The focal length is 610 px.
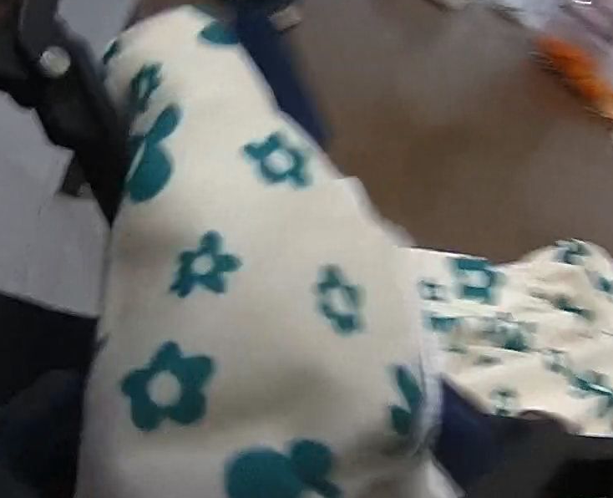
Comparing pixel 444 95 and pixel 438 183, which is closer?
pixel 438 183

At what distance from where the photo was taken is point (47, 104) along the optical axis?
0.461ft

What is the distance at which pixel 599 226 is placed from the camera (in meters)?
0.44

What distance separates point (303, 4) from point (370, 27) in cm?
6.9

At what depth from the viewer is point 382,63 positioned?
18.59 inches

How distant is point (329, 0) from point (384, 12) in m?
0.08

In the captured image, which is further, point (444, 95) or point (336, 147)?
point (444, 95)

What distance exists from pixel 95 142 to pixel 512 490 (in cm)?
12.4

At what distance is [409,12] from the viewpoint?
0.64 m

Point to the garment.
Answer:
(251, 299)

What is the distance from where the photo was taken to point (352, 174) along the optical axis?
12.64 inches

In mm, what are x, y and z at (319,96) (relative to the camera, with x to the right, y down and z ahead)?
(9, -93, 374)

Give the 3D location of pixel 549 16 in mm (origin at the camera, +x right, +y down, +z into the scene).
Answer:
(405, -375, 920)

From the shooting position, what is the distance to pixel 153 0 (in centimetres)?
37.9

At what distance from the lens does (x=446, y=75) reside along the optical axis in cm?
52.5

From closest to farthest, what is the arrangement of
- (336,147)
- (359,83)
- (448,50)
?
1. (336,147)
2. (359,83)
3. (448,50)

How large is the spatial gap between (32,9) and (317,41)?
329 mm

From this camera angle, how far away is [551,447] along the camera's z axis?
80 mm
